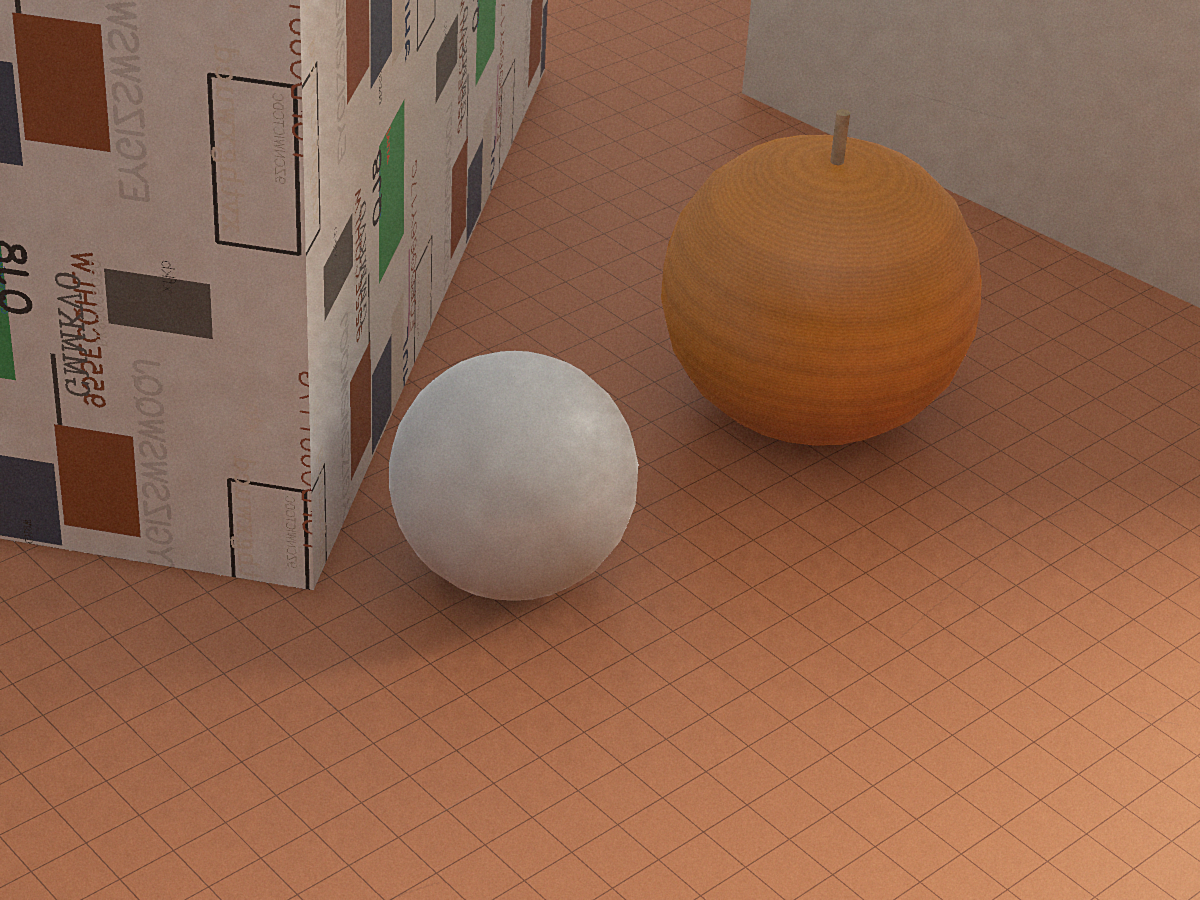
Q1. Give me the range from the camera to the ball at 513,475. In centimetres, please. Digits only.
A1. 39.3

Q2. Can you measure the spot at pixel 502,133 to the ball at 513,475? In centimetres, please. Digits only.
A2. 15.9

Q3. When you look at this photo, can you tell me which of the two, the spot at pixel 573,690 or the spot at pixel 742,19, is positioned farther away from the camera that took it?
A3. spot at pixel 742,19

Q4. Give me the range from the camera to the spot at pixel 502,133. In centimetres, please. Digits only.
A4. 53.3

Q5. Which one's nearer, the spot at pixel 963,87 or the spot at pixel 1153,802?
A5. spot at pixel 1153,802

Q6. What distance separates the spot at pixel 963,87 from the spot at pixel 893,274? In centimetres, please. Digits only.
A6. 11.4

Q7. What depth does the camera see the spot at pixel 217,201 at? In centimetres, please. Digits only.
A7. 37.5

